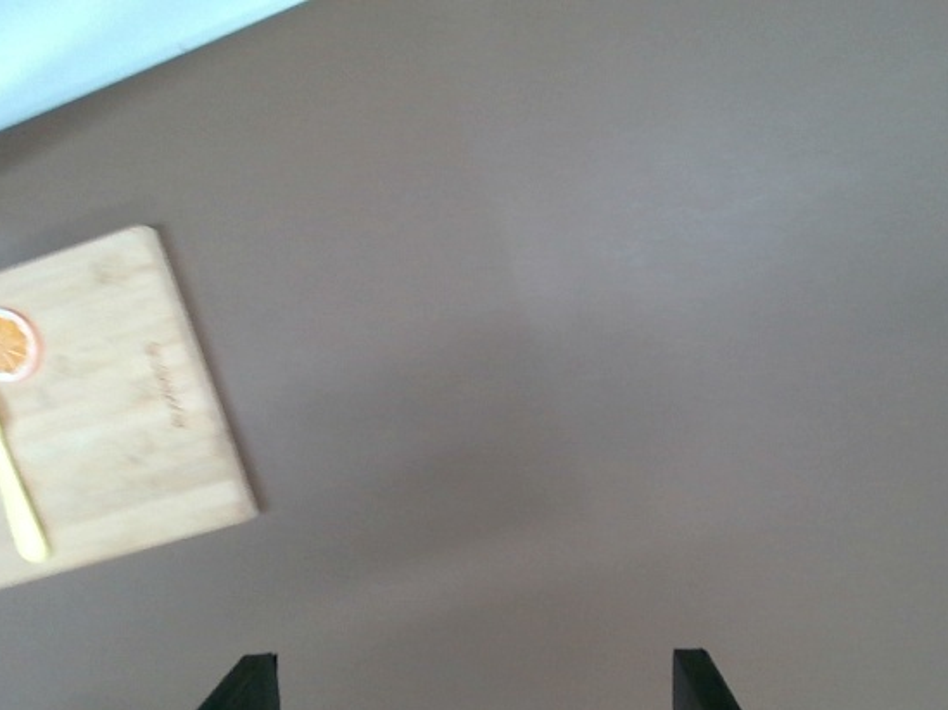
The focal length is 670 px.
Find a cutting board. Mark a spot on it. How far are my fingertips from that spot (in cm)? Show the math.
Where the fingertips would meet: pixel (476, 660), depth ≈ 16.4 cm
Cutting board: pixel (120, 439), depth ≈ 53.5 cm
Forward = object depth − fingertip depth = 53.5 − 16.4 = 37.1 cm
Right of the fingertips ≈ -31.3 cm
Down from the fingertips ≈ -4.2 cm
Distance = √(forward² + right² + down²) = √(37.1² + (-31.3)² + (-4.2)²) = 48.7 cm
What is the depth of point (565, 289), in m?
0.497
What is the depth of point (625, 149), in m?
0.474
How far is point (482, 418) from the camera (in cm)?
52.2
